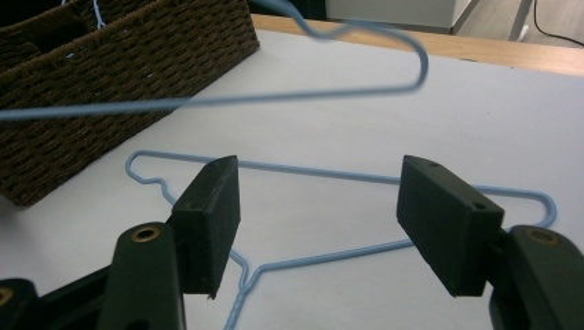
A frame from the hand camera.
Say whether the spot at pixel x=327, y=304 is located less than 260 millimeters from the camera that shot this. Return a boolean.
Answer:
true
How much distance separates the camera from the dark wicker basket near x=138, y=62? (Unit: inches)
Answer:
roughly 13.7 inches
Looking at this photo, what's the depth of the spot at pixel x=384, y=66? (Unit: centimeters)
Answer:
roughly 37.5 centimeters
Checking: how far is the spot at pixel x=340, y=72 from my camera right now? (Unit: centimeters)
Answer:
roughly 38.6 centimeters
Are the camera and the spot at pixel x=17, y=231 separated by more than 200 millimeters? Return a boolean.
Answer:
true
